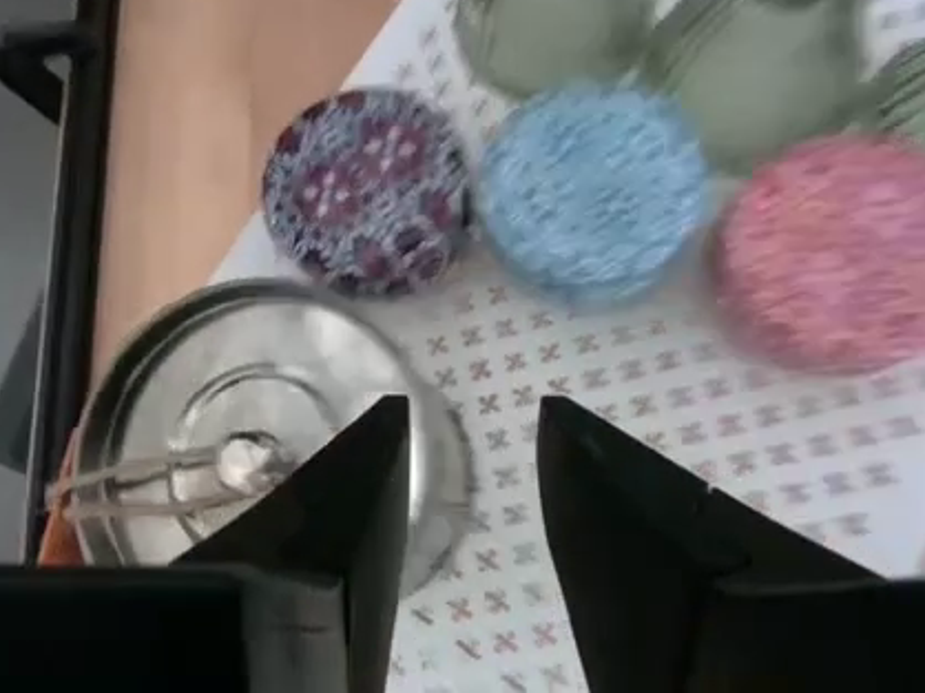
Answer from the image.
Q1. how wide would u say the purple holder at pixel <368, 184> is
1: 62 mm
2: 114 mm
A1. 1

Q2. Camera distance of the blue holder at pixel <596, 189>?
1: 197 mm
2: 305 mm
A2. 1

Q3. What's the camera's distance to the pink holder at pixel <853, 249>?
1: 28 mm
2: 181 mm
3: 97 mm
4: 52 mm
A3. 2

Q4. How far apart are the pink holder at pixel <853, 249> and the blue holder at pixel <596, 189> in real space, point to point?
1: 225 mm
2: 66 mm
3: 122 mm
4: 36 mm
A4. 2

